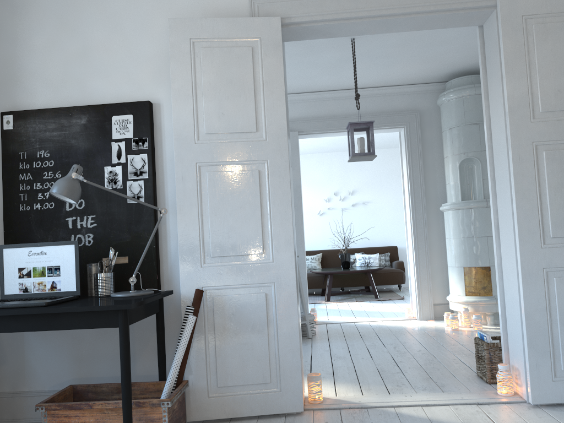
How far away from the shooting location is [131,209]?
295 cm

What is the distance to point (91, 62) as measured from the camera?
3.07 m

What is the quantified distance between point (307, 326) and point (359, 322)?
41.2 inches

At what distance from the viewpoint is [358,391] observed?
319cm

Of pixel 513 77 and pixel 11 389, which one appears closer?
pixel 513 77

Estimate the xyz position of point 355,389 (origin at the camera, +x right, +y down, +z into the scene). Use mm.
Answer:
(490, 1123, 3252)

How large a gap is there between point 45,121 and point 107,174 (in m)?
0.52

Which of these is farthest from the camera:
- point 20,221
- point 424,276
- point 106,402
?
point 424,276

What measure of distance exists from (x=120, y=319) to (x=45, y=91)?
1.70 m

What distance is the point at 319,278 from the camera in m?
8.89

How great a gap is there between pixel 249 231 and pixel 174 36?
4.01 feet

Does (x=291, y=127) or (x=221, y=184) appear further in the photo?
(x=291, y=127)

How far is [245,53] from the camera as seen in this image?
2.89m

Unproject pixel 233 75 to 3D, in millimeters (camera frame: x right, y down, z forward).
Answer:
(-284, -857, 2880)

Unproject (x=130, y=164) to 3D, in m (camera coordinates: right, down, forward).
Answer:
(-0.92, -0.34, 2.96)

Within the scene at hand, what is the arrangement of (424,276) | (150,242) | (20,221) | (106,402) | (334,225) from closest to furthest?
(106,402) → (150,242) → (20,221) → (424,276) → (334,225)

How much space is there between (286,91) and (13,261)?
1935mm

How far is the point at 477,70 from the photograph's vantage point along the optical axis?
5.50 m

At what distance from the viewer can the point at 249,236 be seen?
9.31 ft

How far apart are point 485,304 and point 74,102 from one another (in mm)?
4354

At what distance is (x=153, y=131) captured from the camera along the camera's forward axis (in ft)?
9.90

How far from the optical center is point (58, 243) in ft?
8.62

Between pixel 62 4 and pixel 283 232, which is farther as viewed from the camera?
pixel 62 4
